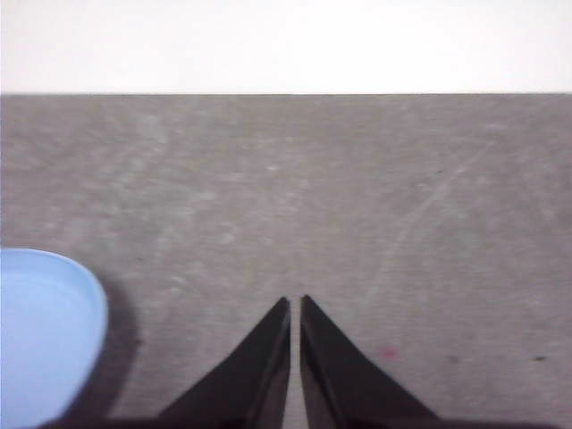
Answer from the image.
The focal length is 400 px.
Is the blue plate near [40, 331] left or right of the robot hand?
Confirmed: left.
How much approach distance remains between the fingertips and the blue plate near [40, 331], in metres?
Approx. 0.114 m.
